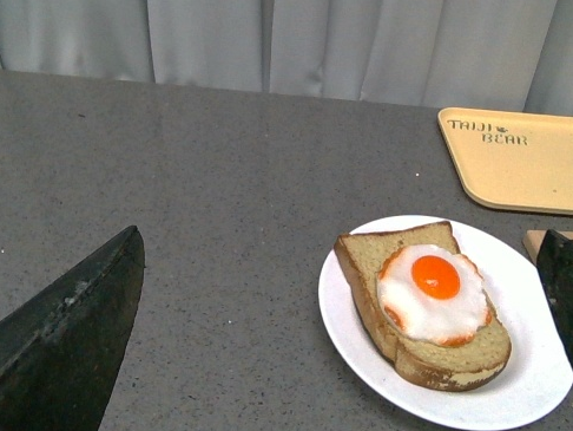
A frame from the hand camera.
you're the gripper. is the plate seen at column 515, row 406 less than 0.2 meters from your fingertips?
No
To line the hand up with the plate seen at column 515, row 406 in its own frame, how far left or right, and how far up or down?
Right by 0.138 meters, down by 0.233 meters
